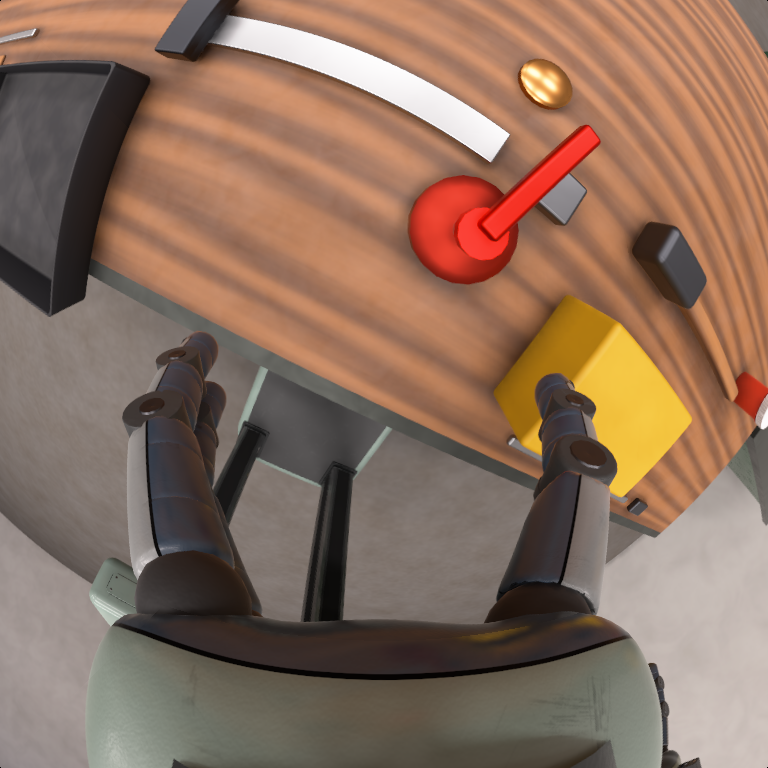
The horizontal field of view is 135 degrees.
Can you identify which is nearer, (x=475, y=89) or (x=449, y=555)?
(x=475, y=89)

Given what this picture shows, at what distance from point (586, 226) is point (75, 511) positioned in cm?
376.6

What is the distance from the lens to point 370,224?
9.79 inches

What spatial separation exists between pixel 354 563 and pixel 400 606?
0.893 metres

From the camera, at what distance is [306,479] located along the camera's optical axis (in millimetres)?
1201

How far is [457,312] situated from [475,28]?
0.909ft

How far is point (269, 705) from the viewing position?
0.018 metres

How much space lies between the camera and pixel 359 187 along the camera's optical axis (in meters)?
0.233

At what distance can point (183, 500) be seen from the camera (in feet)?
0.151

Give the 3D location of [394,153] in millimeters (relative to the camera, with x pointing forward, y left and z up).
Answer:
(219, -8, 186)

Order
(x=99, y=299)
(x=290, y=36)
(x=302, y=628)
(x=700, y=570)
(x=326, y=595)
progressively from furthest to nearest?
(x=700, y=570) → (x=99, y=299) → (x=326, y=595) → (x=290, y=36) → (x=302, y=628)

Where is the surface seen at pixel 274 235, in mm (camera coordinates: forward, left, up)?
(250, 94, 127)

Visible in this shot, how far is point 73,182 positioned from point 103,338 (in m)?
1.465

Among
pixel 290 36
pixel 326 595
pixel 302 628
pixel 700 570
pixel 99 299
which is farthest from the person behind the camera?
pixel 700 570

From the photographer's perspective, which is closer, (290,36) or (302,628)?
(302,628)

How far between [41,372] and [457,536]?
9.291ft

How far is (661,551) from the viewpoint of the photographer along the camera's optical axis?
1.840 metres

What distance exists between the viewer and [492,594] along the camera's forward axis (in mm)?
2343

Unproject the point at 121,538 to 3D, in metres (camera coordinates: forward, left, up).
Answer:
(2.039, 2.364, -1.391)

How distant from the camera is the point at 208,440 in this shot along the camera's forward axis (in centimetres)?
9.9

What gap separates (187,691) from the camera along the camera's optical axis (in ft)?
0.057

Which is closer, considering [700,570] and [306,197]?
[306,197]

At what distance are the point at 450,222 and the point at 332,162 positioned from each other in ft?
0.357
